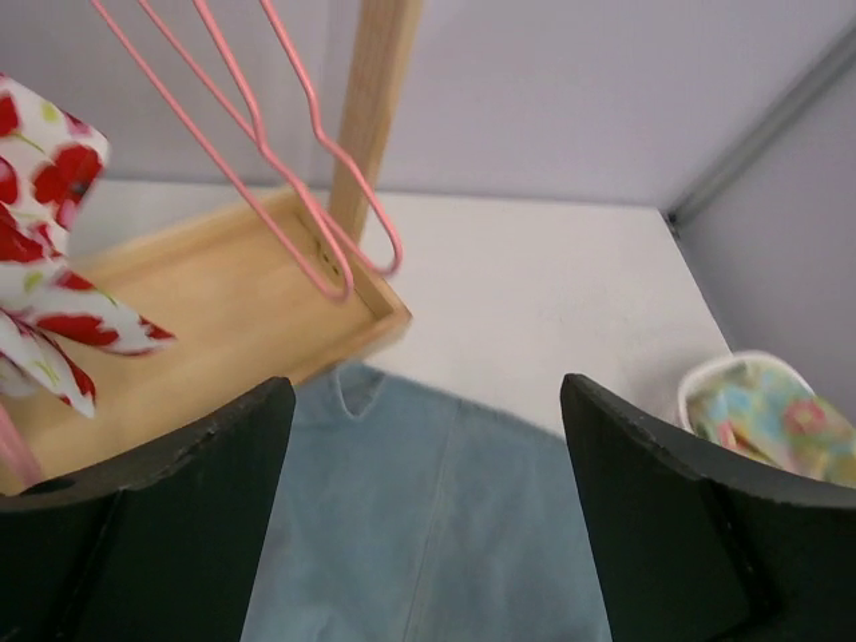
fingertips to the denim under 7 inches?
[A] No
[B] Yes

A

